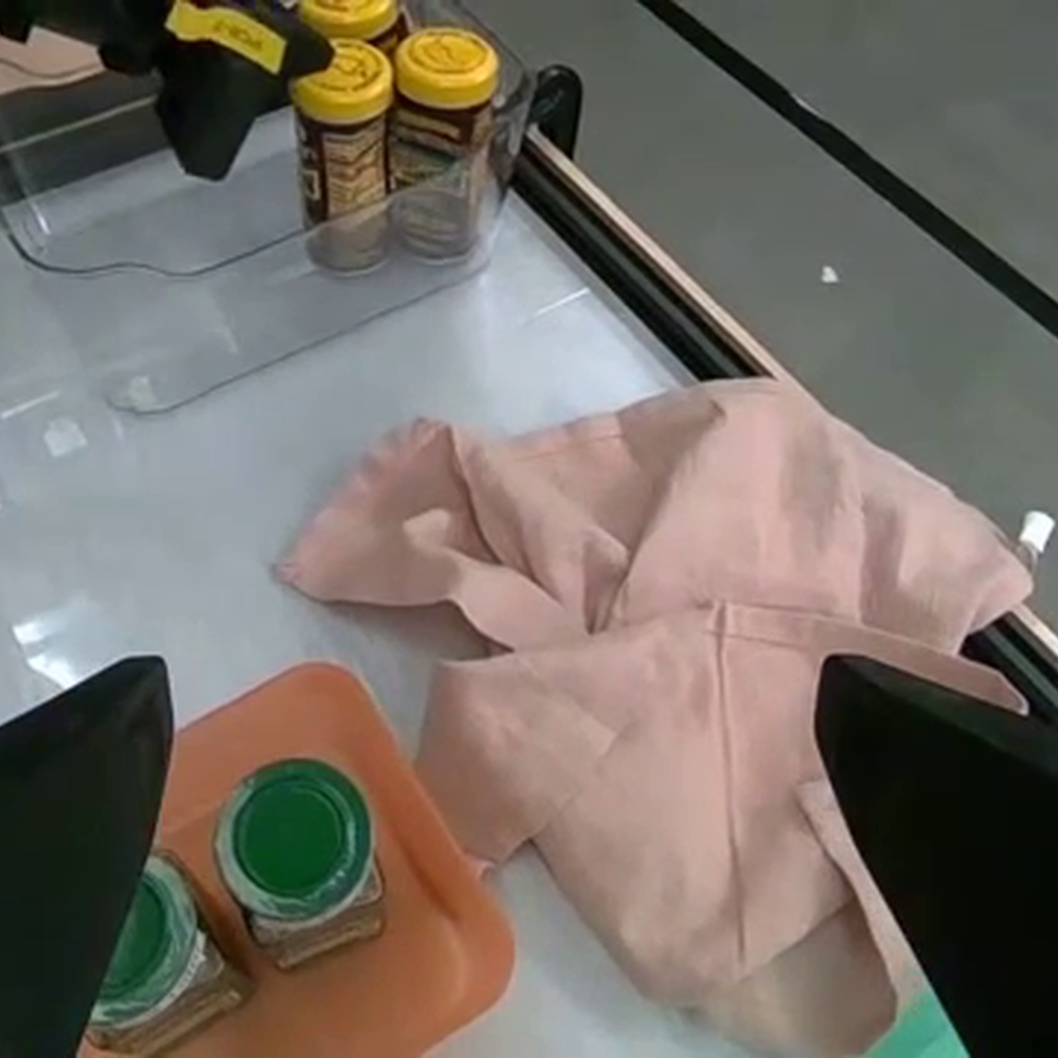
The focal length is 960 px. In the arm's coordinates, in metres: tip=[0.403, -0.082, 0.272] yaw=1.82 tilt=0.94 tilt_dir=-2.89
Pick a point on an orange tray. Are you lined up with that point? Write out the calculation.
Orange tray: at (374, 1000)
Going straight down, the gripper lands at: (440, 1003)
Offset right in the image ≈ -0.023 m
Offset up in the image ≈ 0.002 m
Image right, in the arm's axes = (cos(yaw), sin(yaw)) = (cos(1.82), sin(1.82)) = (-0.247, 0.969)
Image up, in the arm's axes = (-sin(yaw), cos(yaw)) = (-0.969, -0.247)
Move = offset right × image right + offset up × image up = -0.023 × (-0.247, 0.969) + 0.002 × (-0.969, -0.247) = (0.004, -0.023) m
New position = tip + move = (0.403, -0.082) + (0.004, -0.023) = (0.407, -0.105) m
Length of the move = √(0.004² + (-0.023)²) = 0.023 m
Lined up (within 0.02 m)? 0.023 ≥ 0.02, so no
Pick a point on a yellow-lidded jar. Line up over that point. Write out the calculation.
Yellow-lidded jar: at (342, 98)
Going straight down, the gripper lands at: (440, 1003)
Offset right in the image ≈ -0.045 m
Offset up in the image ≈ 0.366 m
Image right, in the arm's axes = (cos(yaw), sin(yaw)) = (cos(1.82), sin(1.82)) = (-0.247, 0.969)
Image up, in the arm's axes = (-sin(yaw), cos(yaw)) = (-0.969, -0.247)
Move = offset right × image right + offset up × image up = -0.045 × (-0.247, 0.969) + 0.366 × (-0.969, -0.247) = (-0.344, -0.134) m
New position = tip + move = (0.403, -0.082) + (-0.344, -0.134) = (0.059, -0.216) m
Length of the move = √((-0.344)² + (-0.134)²) = 0.369 m
Lined up before the move (within 0.02 m)? 0.369 ≥ 0.02, so no
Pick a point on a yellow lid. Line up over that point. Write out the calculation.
Yellow lid: at (445, 57)
Going straight down, the gripper lands at: (440, 1003)
Offset right in the image ≈ 0.004 m
Offset up in the image ≈ 0.395 m
Image right, in the arm's axes = (cos(yaw), sin(yaw)) = (cos(1.82), sin(1.82)) = (-0.247, 0.969)
Image up, in the arm's axes = (-sin(yaw), cos(yaw)) = (-0.969, -0.247)
Move = offset right × image right + offset up × image up = 0.004 × (-0.247, 0.969) + 0.395 × (-0.969, -0.247) = (-0.384, -0.094) m
New position = tip + move = (0.403, -0.082) + (-0.384, -0.094) = (0.019, -0.176) m
Length of the move = √((-0.384)² + (-0.094)²) = 0.395 m
Lined up before the move (within 0.02 m)? 0.395 ≥ 0.02, so no
